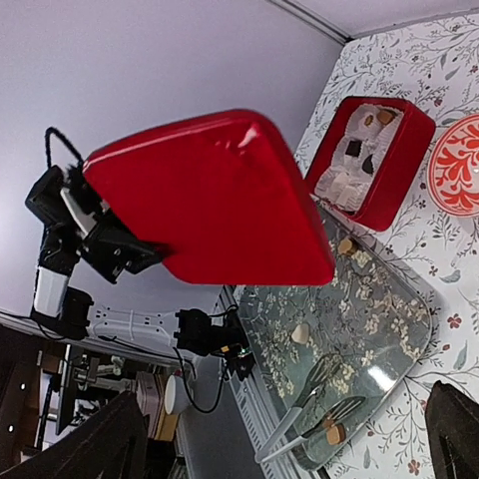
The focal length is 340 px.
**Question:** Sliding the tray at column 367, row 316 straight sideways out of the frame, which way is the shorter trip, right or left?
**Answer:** Right.

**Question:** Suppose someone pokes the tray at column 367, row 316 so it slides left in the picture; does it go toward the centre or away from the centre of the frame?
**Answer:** Toward the centre.

